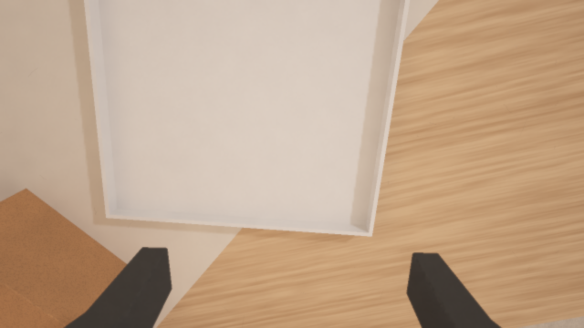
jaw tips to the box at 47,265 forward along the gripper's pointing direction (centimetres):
19
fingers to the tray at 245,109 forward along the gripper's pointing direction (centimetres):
25
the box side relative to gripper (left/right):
left
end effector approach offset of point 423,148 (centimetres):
25
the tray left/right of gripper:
left
